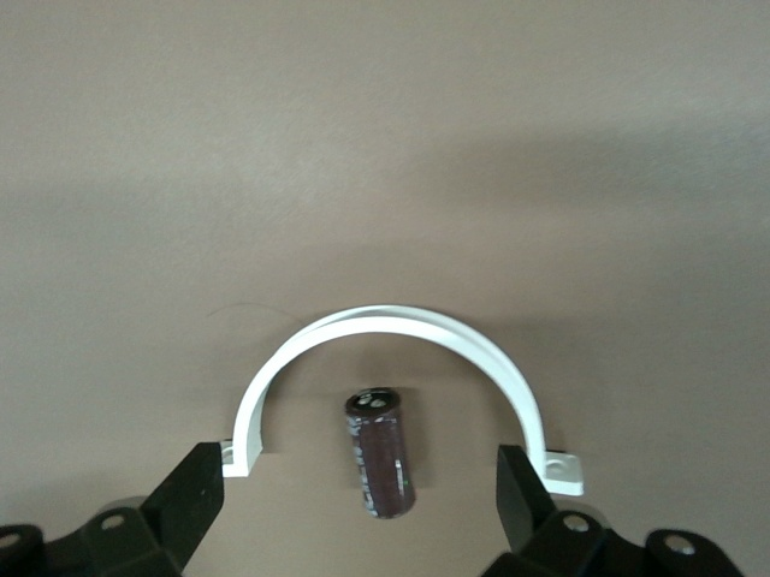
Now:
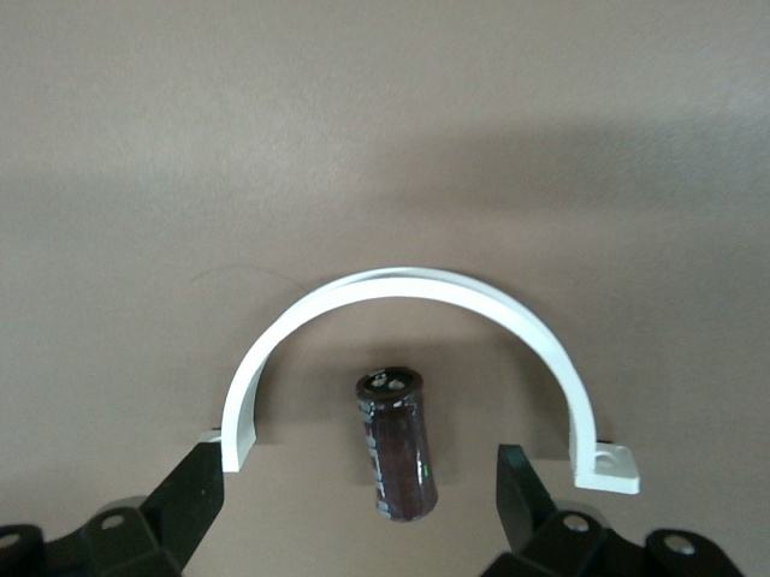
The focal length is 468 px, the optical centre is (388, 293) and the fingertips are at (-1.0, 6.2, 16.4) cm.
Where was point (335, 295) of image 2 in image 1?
[328, 329]
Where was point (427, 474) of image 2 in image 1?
[406, 479]
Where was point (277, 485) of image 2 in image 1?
[280, 488]
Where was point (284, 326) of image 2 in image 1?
[285, 354]
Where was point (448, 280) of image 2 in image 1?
[423, 318]
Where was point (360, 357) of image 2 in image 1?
[349, 380]
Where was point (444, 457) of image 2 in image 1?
[421, 465]
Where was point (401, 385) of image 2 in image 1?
[382, 403]
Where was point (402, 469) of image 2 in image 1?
[385, 474]
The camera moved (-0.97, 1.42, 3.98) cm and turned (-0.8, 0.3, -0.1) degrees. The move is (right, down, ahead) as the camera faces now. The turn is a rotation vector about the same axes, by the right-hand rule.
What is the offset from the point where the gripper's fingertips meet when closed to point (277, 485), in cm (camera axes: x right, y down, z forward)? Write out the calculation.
In image 1: (280, 488)
Lens distortion: small
Corrected for the turn = (280, 488) rotated by (0.8, -0.3, 0.1) degrees = (278, 480)
Parallax in y = 480 - 485 = -5 px, too small to triangulate
Estimated depth ≈ 23.8 cm
Right of the camera = (x - centre x) * depth / focal length = (277 - 388) * 23.8 / 468 = -5.6 cm
Down from the camera = (y - centre y) * depth / focal length = (485 - 293) * 23.8 / 468 = 9.8 cm
Offset = (right, down, depth) - fingertips = (-5.6, 9.8, 23.8) - (-1.0, 6.2, 16.4) = (-4.6, 3.6, 7.4) cm
Would closing now pinch that exact spot? no
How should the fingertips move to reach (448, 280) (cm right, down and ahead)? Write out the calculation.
In image 1: (423, 318)
Lens distortion: small
Corrected for the turn = (423, 318) rotated by (0.8, -0.3, 0.1) degrees = (420, 312)
Parallax in y = 312 - 280 = 32 px
Pixels from centre = 312 - 293 = 19 px
Depth = (focal length * move down - pixels from centre * move ahead) / parallax = (468 * 1.42 - 19 * 3.98) / 32 = (664.56 - 75.62) / 32 = 588.94 / 32 = 18.4 cm
Right of the camera = (x - centre x) * depth / focal length = (448 - 388) * 18.4 / 468 = 2.4 cm
Down from the camera = (y - centre y) * depth / focal length = (280 - 293) * 18.4 / 468 = -0.5 cm
Offset = (right, down, depth) - fingertips = (2.4, -0.5, 18.4) - (-1.0, 6.2, 16.4) = (3.4, -6.7, 2.0) cm
Would closing now pinch that exact spot? no
